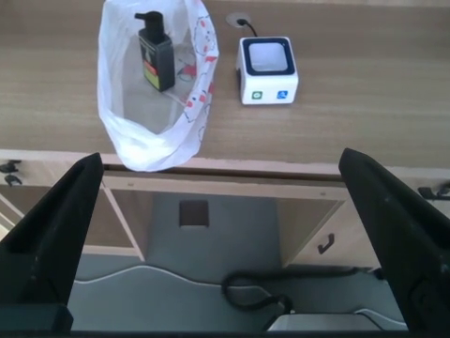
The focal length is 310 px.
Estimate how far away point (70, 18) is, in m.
0.711
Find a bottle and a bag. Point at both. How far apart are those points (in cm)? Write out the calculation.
Bottle: at (155, 40), depth ≈ 50.1 cm
Bag: at (155, 121), depth ≈ 53.3 cm
Gap across the image ≈ 12.5 cm
Depth gap = 53.3 - 50.1 = 3.2 cm
Total distance = sqrt(gap across the image^2 + depth gap^2) = sqrt(12.5^2 + 3.2^2) = 12.9 cm
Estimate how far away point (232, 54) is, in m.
0.633
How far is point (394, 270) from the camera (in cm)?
9.6
